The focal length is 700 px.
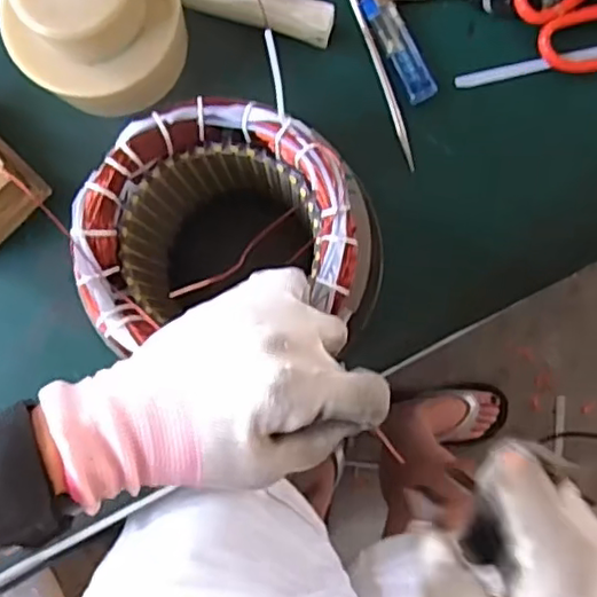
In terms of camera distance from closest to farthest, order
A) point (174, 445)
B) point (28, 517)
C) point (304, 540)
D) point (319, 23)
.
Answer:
point (28, 517), point (174, 445), point (319, 23), point (304, 540)

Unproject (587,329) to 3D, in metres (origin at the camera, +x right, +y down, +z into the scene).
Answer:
(0.499, 0.053, 1.214)

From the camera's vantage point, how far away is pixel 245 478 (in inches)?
11.79

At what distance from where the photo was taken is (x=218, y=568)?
461mm

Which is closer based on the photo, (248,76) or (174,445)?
(174,445)

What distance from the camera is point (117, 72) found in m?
0.44

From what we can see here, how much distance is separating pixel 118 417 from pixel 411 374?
974mm

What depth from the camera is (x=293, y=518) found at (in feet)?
1.85

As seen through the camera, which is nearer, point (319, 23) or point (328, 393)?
point (328, 393)

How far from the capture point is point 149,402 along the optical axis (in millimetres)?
292

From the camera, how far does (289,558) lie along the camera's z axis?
50.3cm

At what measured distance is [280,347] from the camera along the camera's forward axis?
30.0 centimetres

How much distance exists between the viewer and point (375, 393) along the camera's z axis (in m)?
0.30

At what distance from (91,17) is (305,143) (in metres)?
0.17

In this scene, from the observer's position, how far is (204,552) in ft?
1.54

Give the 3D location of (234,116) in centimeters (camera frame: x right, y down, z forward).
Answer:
(-3.2, -9.2, 35.0)

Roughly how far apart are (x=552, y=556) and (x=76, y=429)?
0.646ft

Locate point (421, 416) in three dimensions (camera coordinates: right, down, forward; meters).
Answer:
(0.196, 0.188, 1.129)

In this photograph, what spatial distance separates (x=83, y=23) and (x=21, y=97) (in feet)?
0.48

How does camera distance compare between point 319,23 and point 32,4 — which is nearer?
point 32,4

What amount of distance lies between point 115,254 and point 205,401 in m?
0.11

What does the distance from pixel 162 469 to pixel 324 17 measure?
342mm

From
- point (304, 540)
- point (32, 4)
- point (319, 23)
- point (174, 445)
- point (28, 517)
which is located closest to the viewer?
point (28, 517)
